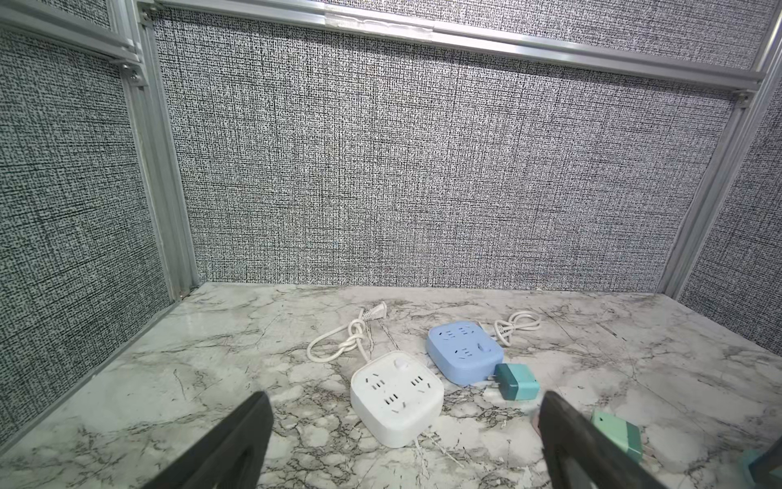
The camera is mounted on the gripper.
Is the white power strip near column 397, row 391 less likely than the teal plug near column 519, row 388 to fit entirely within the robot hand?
Yes
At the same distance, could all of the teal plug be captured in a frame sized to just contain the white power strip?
Yes
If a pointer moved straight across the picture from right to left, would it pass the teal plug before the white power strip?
Yes
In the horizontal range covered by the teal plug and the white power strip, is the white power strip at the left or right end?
Left
